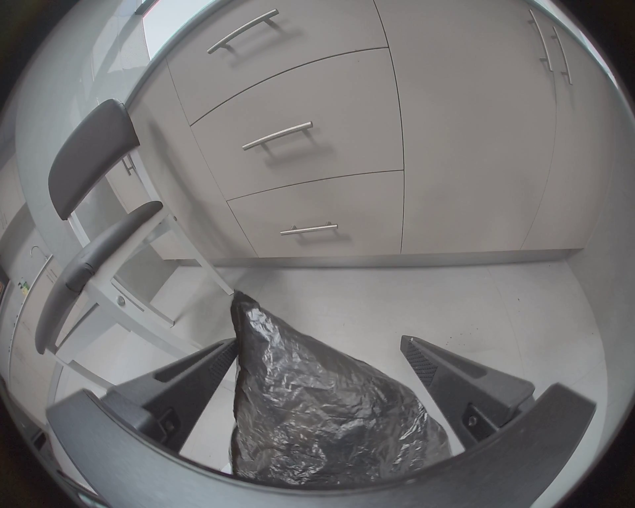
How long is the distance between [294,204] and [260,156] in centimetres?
13.6

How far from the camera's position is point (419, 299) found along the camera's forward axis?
1.416 feet

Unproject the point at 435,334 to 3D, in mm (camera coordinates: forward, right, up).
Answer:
(348, 294, -199)

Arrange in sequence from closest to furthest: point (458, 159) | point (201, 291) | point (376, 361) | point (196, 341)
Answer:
point (458, 159)
point (376, 361)
point (196, 341)
point (201, 291)

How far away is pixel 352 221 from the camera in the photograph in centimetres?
39.5

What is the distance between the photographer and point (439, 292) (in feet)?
1.396

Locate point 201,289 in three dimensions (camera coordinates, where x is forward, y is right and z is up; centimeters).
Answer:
(70.3, -54.7, -16.8)

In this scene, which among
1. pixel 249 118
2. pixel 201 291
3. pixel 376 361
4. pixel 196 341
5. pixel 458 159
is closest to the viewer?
pixel 458 159

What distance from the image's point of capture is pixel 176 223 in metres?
0.410

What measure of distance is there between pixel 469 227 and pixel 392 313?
0.293 m

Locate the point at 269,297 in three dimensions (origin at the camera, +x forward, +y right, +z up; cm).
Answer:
(58.3, -17.0, -15.3)

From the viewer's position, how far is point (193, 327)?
54.6 cm

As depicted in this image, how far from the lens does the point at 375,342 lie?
382mm

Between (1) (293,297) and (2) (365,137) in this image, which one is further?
(1) (293,297)

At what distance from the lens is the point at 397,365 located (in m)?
0.326

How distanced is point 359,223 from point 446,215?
0.204 m

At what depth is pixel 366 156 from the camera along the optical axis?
0.288m

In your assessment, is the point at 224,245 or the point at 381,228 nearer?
the point at 381,228

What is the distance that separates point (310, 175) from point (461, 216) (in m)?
0.350

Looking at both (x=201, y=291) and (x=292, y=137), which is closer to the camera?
(x=292, y=137)

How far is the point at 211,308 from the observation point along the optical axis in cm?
60.3

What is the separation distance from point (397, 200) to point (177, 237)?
0.604 m

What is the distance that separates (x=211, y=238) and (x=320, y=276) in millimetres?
429
